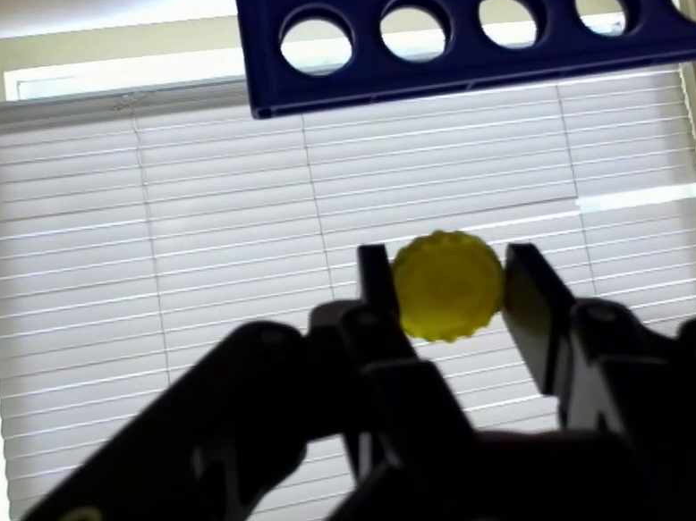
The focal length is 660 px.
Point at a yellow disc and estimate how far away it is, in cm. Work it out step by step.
Position in the image: (445, 267)
Edges: (440, 231), (459, 337)
Size in pixels = √((459 − 440)² + (337 − 231)²) = 108 px
Actual size ≈ 2.7 cm
Depth = focal length × actual size ÷ size in pixels = 660 × 2.7 ÷ 108 = 16.5 cm
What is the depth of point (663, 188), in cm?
81.9
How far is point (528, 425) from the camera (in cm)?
75.9
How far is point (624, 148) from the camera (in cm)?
81.8
